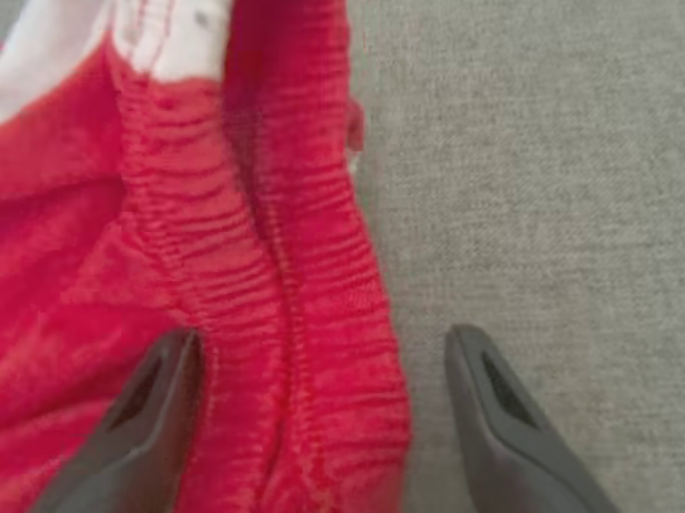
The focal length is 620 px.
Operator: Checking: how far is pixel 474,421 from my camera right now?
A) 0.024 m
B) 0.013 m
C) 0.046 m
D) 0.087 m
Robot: D
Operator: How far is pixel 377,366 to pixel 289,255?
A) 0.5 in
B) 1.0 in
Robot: B
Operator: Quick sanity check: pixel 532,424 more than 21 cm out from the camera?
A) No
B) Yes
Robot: A
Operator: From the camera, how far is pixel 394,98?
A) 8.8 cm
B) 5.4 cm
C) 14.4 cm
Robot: C
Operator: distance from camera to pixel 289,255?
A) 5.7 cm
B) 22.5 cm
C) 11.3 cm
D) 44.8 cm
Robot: C
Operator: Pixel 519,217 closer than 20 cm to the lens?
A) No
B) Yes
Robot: B
